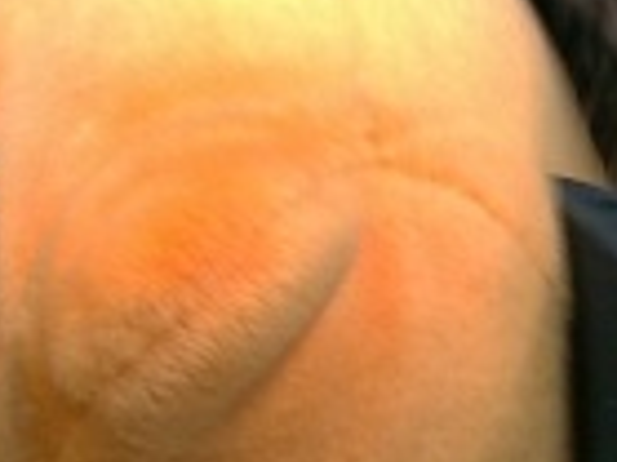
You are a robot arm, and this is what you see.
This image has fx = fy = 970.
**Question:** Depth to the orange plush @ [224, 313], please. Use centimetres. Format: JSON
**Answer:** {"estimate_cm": 7.3}

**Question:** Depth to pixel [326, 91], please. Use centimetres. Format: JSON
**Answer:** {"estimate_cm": 9.1}

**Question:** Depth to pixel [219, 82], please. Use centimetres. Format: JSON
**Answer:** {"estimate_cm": 9.7}

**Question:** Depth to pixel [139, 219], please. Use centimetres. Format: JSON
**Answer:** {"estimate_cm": 8.7}

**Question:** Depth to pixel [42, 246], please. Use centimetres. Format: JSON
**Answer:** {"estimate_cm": 7.8}

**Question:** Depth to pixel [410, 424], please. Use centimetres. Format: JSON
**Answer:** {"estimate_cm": 7.9}

